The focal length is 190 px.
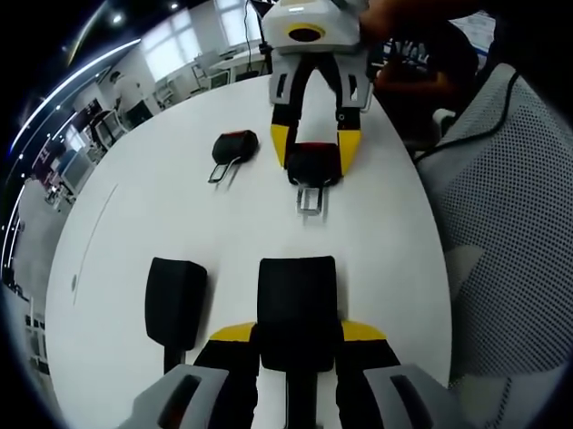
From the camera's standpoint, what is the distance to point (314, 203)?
16.6cm

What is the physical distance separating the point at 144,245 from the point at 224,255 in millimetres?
114

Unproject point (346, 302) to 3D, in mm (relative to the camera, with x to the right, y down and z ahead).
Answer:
(42, 61, 119)

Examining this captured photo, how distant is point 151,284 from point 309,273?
126mm

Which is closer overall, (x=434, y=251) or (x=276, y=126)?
(x=434, y=251)

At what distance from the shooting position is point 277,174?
0.644ft

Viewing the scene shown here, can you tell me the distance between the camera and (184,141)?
0.28m

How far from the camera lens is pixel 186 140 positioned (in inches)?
11.30

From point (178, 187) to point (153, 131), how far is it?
1.147 ft

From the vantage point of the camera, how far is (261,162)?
8.33 inches

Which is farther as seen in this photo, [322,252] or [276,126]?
[276,126]

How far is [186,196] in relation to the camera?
20.4 centimetres

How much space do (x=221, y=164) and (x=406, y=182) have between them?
0.21m

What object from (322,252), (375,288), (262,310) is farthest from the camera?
(322,252)

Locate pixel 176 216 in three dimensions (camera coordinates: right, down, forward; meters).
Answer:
(-0.123, 0.000, 0.189)

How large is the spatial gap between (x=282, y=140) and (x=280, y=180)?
0.04 m

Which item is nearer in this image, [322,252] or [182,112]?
[322,252]

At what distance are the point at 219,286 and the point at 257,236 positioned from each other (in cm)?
5.3

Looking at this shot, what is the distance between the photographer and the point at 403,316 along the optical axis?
0.342 ft

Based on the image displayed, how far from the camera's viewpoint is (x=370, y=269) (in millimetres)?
129

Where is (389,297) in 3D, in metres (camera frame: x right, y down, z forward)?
(0.074, 0.059, 0.114)

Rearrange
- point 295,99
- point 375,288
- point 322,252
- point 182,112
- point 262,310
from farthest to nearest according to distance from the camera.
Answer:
point 182,112 → point 295,99 → point 322,252 → point 375,288 → point 262,310

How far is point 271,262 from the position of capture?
0.11 metres
